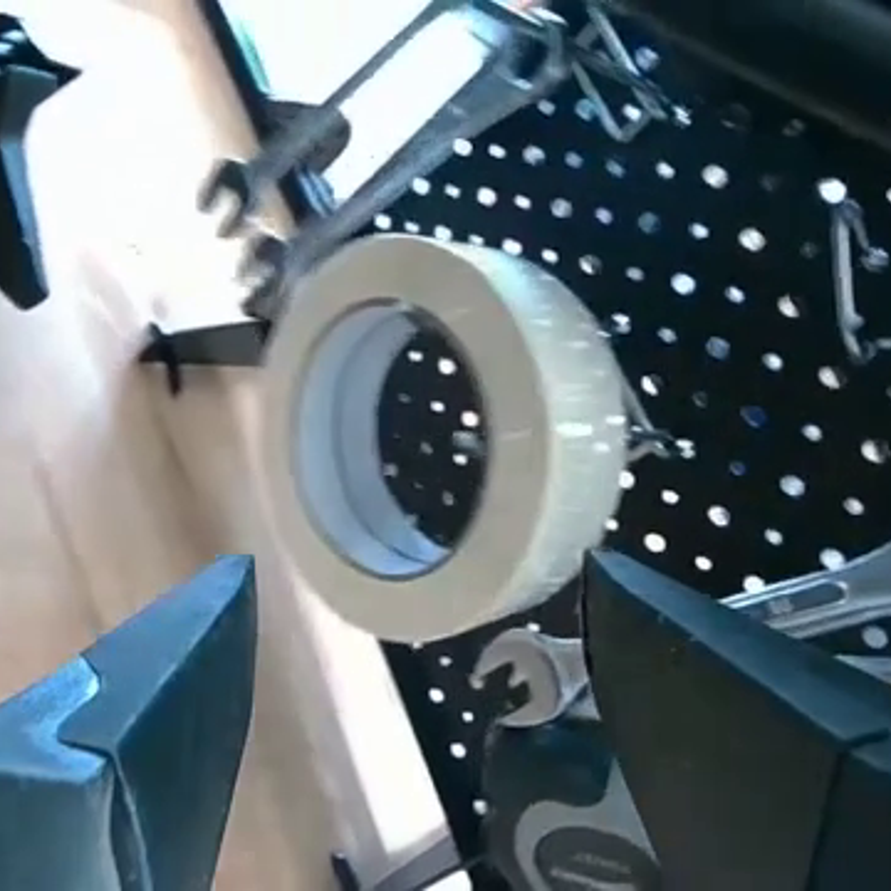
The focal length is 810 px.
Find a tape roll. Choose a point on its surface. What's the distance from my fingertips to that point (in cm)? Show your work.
Where the fingertips would meet: pixel (428, 585), depth ~ 10.9 cm
Tape roll: pixel (402, 283), depth ~ 22.7 cm
Forward = object depth - fingertip depth = 22.7 - 10.9 = 11.8 cm
Right of the fingertips ~ 0.4 cm
Down from the fingertips ~ -6.5 cm
Straight-line distance = sqrt(forward**2 + right**2 + down**2) = sqrt(11.8**2 + 0.4**2 + (-6.5)**2) = 13.5 cm
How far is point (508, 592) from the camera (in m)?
0.21
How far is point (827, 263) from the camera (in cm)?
24.3
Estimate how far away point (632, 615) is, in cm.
8.9
